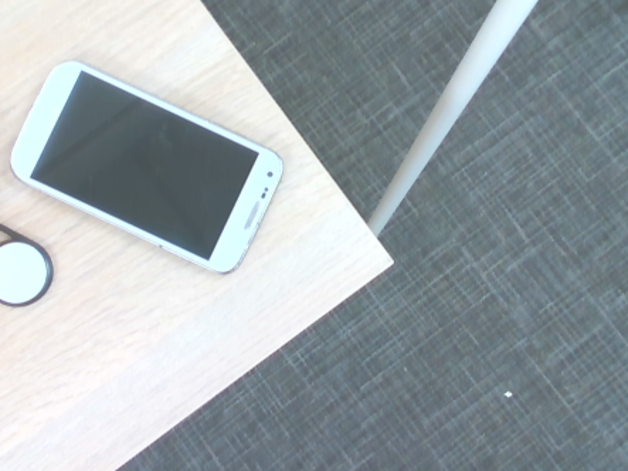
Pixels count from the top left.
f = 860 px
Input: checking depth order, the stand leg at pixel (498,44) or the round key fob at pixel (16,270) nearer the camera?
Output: the round key fob
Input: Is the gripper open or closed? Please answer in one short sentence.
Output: This cannot be determined, as no gripper is visible in the photo.
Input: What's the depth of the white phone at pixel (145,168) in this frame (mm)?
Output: 440 mm
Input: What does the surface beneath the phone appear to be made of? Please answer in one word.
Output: Wood
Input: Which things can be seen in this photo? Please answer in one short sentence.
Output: A phone, a round object with a dark rim, a table, a pale pole and a grey floor are visible.
